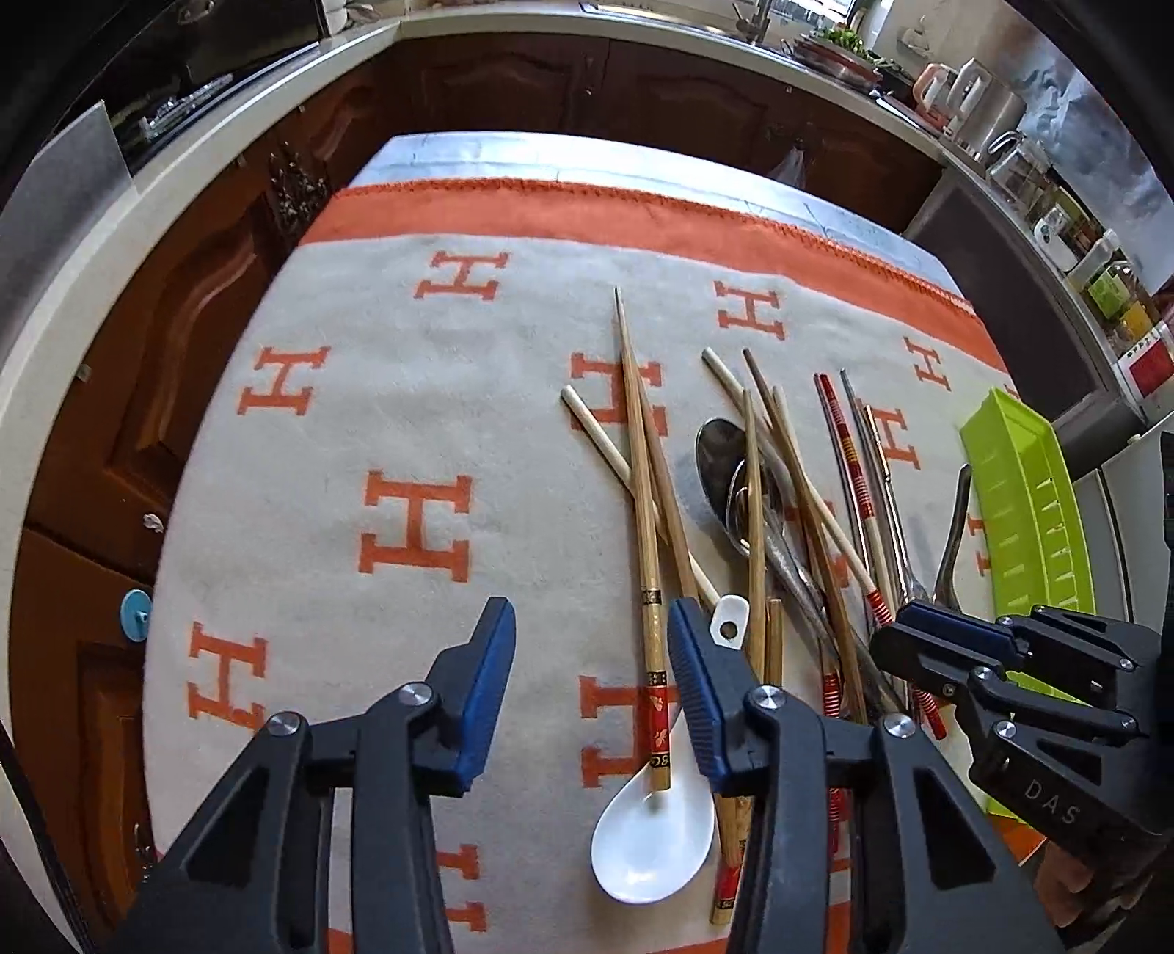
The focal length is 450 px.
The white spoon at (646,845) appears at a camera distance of 125 millimeters.
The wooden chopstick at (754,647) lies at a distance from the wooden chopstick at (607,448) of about 103 millimeters.
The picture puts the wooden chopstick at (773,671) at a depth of 156 millimeters.
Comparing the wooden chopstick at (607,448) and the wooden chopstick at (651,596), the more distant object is the wooden chopstick at (607,448).
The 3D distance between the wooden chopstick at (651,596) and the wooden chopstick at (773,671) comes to 58 millimeters.
